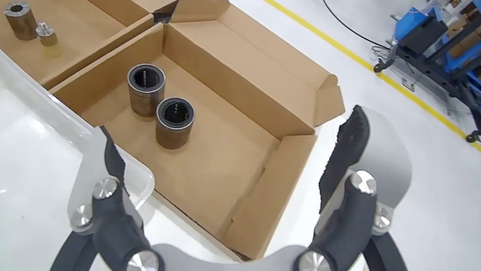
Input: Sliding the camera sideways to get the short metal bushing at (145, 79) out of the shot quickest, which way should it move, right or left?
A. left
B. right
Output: B.
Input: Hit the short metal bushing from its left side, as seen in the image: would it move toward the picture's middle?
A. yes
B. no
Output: A.
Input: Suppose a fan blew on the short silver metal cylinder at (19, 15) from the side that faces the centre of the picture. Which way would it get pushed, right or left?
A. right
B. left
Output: B.
